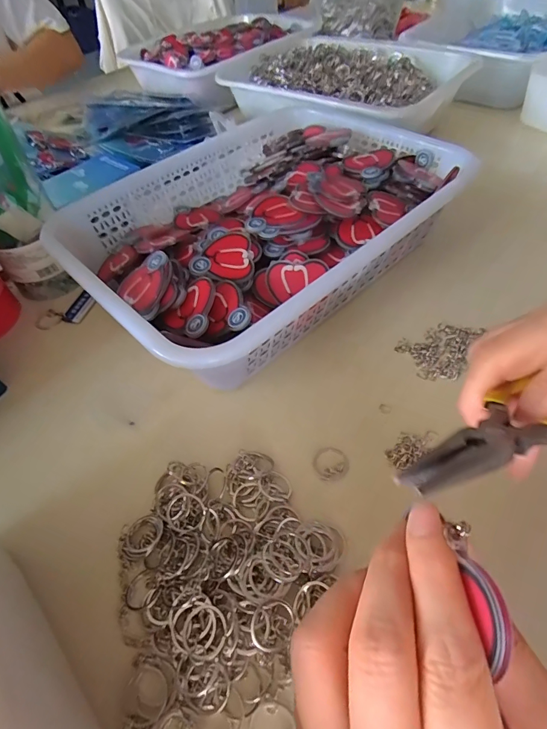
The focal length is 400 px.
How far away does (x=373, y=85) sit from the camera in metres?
0.56

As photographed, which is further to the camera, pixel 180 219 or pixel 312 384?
pixel 180 219

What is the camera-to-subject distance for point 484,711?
0.09 meters

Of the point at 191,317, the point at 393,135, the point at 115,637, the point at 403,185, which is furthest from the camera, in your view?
the point at 393,135

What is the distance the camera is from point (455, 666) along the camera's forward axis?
98 millimetres

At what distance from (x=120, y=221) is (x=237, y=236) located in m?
0.15

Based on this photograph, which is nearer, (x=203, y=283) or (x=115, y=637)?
(x=115, y=637)

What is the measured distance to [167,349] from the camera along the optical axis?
258 mm

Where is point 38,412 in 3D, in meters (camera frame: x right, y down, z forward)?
(-0.197, 0.040, 0.334)

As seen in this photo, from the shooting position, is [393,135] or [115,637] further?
[393,135]

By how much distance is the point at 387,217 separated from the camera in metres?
0.35

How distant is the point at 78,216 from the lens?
38.5 cm

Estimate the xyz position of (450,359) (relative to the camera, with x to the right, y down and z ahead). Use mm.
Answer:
(146, -4, 329)

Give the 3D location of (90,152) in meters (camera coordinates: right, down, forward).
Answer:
(-0.277, -0.321, 0.601)

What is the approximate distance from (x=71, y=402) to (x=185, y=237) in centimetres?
17.7

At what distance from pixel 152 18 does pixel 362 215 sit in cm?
150.4

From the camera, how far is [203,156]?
44.6 centimetres

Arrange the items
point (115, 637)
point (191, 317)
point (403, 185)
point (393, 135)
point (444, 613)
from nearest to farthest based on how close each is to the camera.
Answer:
point (444, 613) → point (115, 637) → point (191, 317) → point (403, 185) → point (393, 135)

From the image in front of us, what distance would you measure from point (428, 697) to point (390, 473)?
184mm

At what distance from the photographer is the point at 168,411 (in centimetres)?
31.7

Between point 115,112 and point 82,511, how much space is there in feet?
1.92

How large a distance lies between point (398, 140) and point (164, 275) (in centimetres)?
29.5

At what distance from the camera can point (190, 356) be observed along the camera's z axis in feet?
0.83
